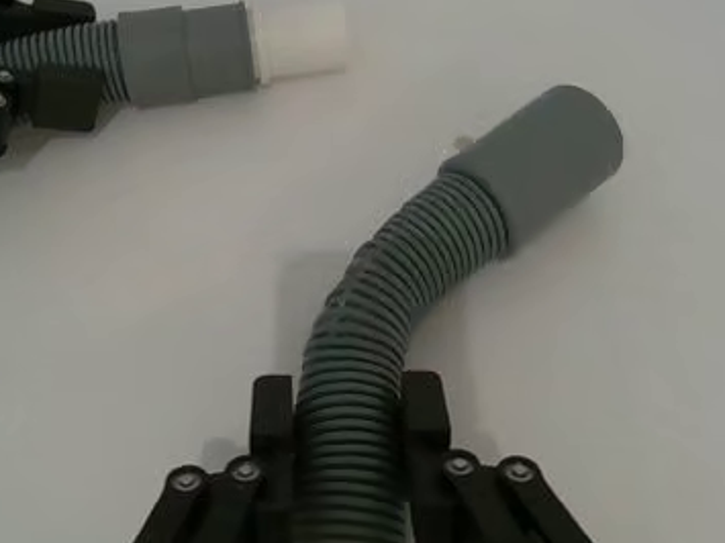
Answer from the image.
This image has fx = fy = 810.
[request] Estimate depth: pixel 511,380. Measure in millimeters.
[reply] 180 millimeters
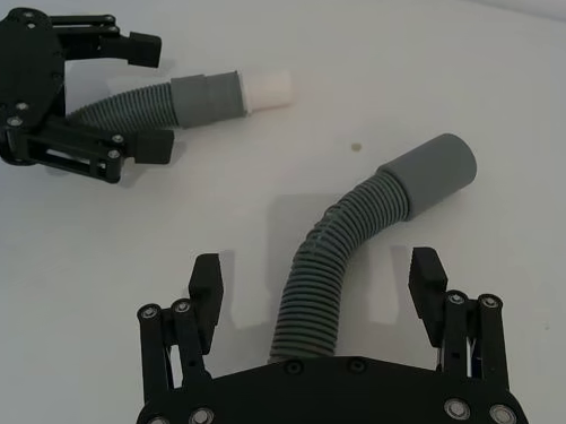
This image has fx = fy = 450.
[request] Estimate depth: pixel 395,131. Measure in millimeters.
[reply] 229 millimeters
